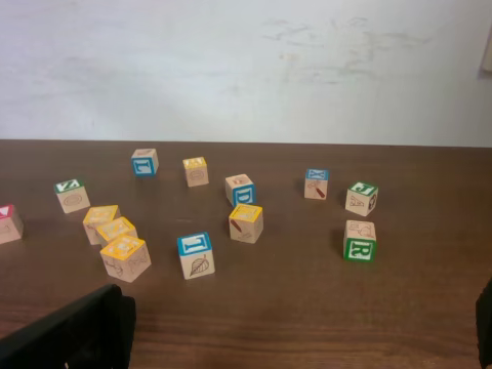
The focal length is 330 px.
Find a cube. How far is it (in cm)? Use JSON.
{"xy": [194, 245], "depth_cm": 32.3}
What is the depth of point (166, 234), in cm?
38.8
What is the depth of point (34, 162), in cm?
54.2
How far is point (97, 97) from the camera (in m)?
0.586
